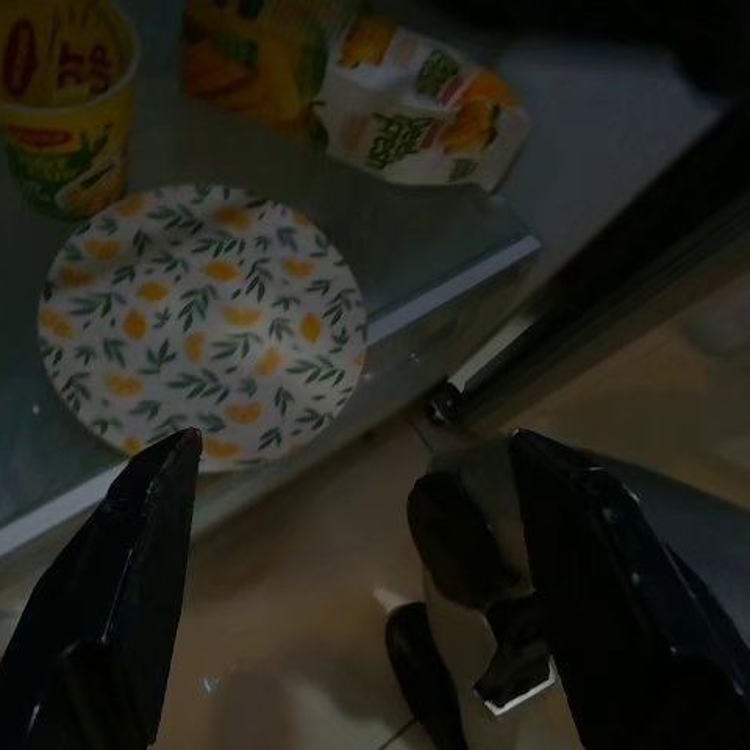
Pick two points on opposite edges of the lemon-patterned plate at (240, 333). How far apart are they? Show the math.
Real size ≈ 14.1 cm
Edge pixels: (45, 288), (361, 362)
Apparent size = √((361 − 45)² + (362 − 288)²) = 325 px
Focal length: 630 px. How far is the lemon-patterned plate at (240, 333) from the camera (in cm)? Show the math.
Distance from the camera = focal length × real size / apparent size = 630 × 14.1 / 325 = 27.3 cm
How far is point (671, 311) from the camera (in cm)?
29.4
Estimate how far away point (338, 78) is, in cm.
27.0
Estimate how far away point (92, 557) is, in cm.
7.4
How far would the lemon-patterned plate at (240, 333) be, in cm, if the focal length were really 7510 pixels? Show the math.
Distance from the camera = focal length × real size / apparent size = 7510 × 14.1 / 325 = 325.8 cm
